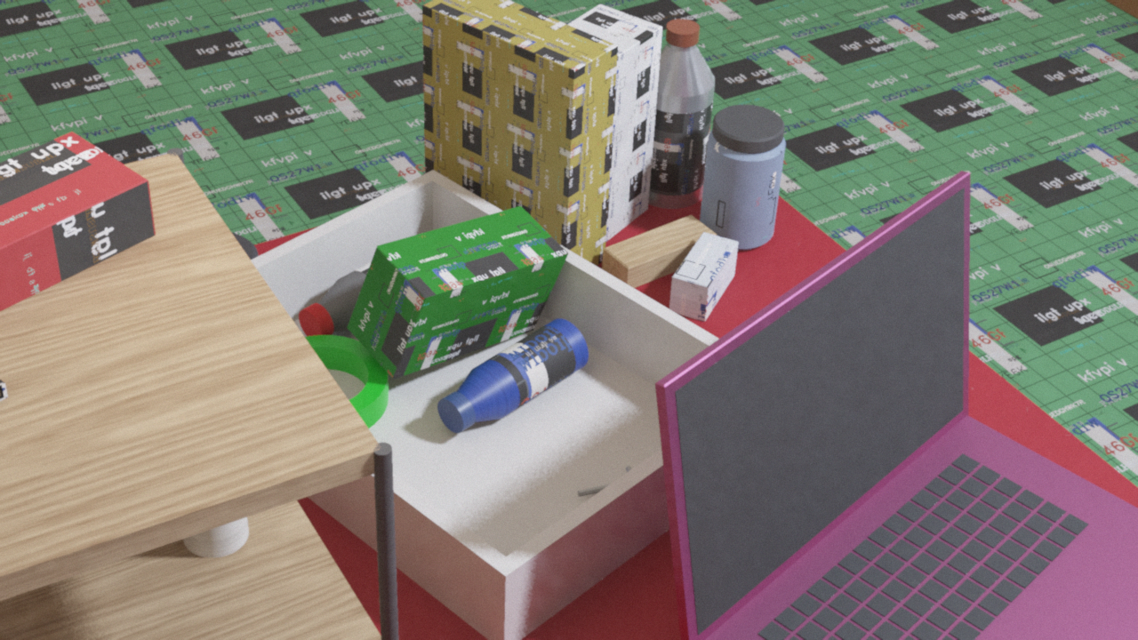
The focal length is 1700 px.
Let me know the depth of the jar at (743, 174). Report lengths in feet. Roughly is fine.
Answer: 5 ft.
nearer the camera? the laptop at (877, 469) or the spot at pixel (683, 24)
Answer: The laptop at (877, 469).
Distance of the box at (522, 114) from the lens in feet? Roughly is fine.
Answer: 5 ft.
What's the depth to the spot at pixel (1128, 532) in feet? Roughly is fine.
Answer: 4 ft.
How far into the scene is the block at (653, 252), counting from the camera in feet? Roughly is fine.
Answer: 5 ft.
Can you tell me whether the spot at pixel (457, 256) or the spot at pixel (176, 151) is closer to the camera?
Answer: The spot at pixel (176, 151).
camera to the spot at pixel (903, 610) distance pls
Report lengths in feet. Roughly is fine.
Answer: 4 ft.
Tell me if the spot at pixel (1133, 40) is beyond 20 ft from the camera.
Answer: No.
